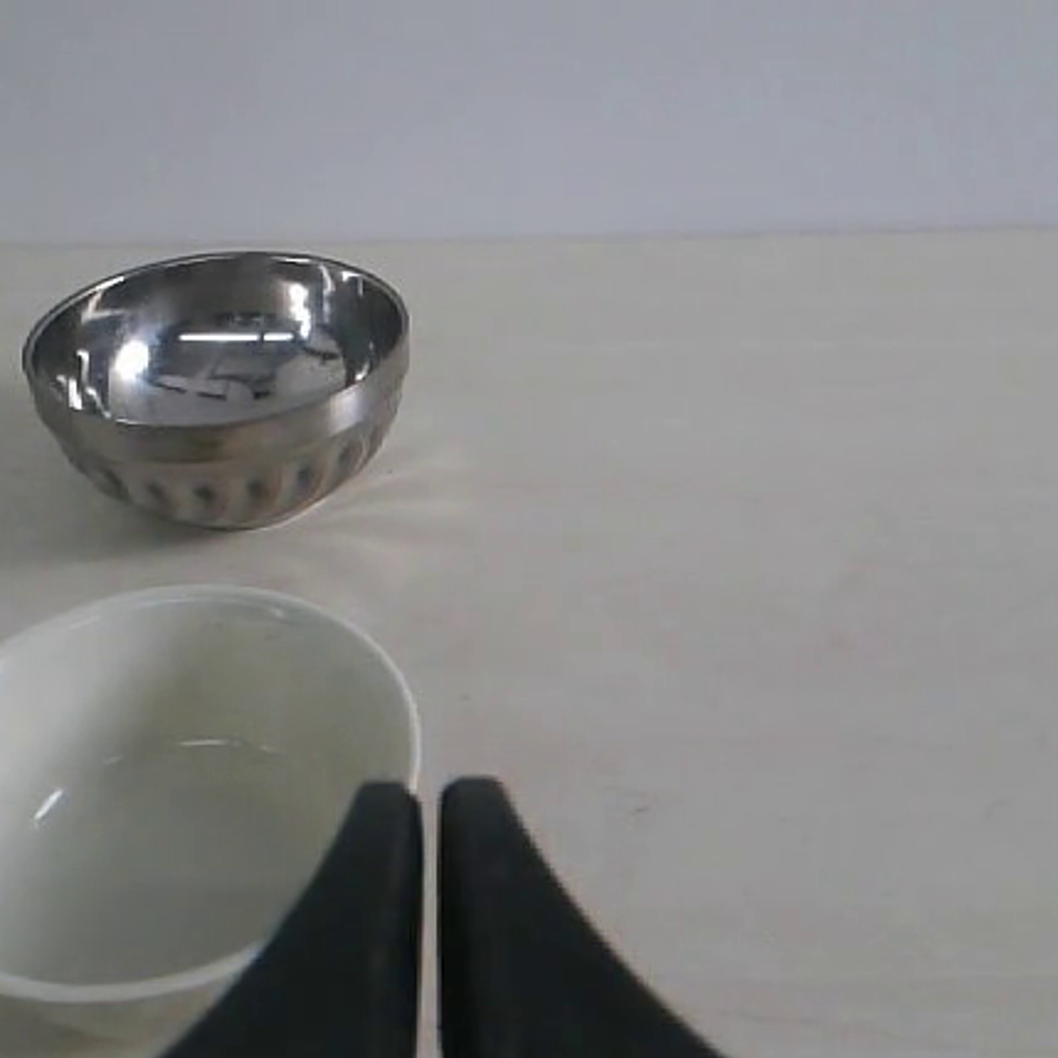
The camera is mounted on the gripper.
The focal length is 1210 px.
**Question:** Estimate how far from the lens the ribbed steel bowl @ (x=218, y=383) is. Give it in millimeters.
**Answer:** ~469 mm

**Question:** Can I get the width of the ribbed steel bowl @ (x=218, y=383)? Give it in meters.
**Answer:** ~0.122 m

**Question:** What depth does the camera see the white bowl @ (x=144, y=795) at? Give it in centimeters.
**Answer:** ~34.2 cm

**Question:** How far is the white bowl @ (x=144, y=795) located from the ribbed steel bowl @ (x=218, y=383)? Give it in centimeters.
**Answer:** ~18.4 cm

